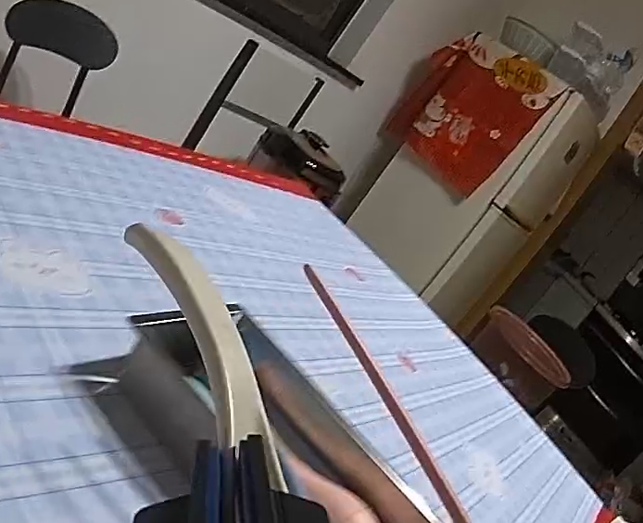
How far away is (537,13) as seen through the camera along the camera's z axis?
89.40 inches

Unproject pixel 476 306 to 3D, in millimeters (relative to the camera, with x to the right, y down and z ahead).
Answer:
(641, 172, 2288)

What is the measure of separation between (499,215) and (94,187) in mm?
1663

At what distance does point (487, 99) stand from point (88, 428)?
6.414 feet

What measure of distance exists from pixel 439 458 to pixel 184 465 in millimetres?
255

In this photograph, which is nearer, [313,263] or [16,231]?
[16,231]

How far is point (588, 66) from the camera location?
183.3 centimetres

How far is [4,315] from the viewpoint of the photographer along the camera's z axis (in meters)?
0.27

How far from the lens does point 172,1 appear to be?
4.287 feet

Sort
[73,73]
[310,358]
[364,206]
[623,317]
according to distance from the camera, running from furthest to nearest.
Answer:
[623,317], [364,206], [73,73], [310,358]

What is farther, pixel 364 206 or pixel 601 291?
pixel 601 291

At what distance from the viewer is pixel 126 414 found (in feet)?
0.89

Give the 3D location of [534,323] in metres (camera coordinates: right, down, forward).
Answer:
(0.594, 0.157, 1.505)

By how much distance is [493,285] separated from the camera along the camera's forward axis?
2.30 metres

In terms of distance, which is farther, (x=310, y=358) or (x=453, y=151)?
(x=453, y=151)

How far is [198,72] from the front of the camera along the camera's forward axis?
59.69 inches

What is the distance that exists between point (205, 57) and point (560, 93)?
3.859ft

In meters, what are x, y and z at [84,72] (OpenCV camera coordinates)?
(-0.471, -0.401, 1.064)

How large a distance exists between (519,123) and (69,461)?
6.296ft

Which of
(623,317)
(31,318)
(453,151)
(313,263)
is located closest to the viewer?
(31,318)

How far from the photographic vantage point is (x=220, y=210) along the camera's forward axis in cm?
59.4

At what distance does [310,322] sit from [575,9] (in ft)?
7.71

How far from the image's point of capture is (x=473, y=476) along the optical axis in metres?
0.46
